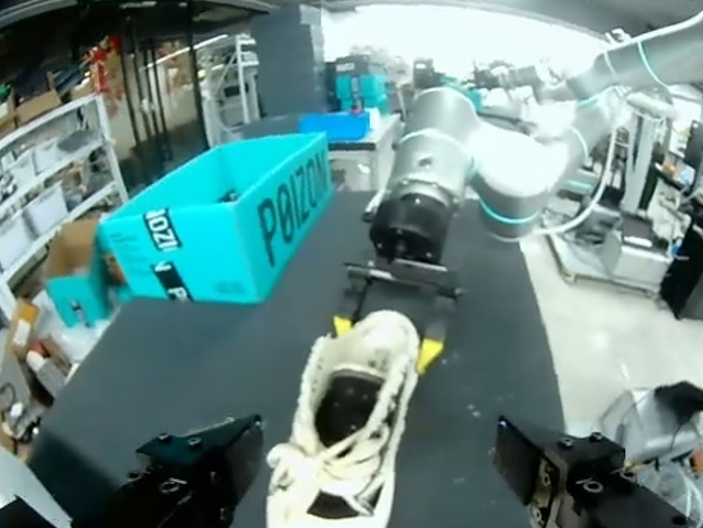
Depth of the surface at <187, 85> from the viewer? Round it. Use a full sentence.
The surface at <187, 85> lies at roughly 118 in from the camera.
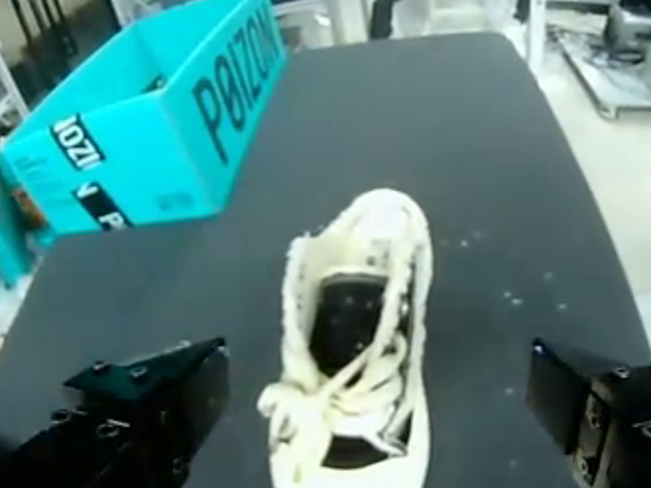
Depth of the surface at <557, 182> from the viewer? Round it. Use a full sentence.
The surface at <557, 182> lies at roughly 14 in from the camera.
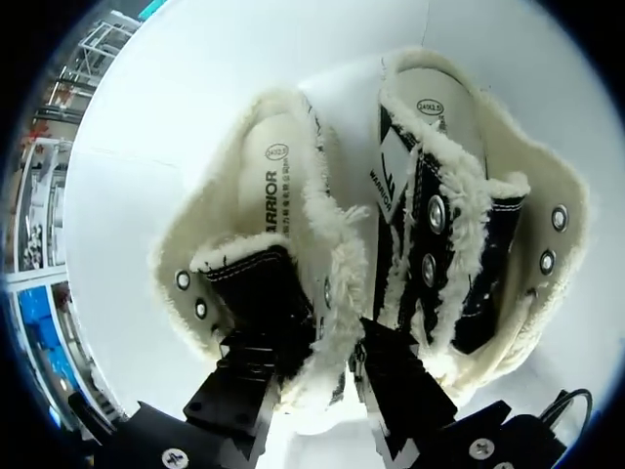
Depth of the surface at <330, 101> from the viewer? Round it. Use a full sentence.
The surface at <330, 101> lies at roughly 6 in from the camera.
